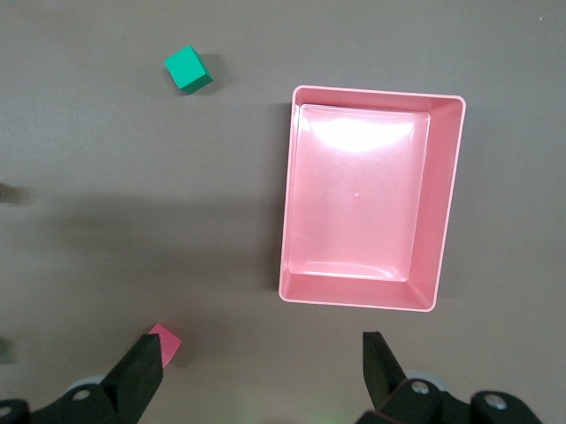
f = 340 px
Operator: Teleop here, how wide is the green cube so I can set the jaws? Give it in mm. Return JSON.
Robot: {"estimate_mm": 54}
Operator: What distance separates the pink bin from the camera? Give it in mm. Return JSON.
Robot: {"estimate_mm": 585}
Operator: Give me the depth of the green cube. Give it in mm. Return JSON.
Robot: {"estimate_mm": 524}
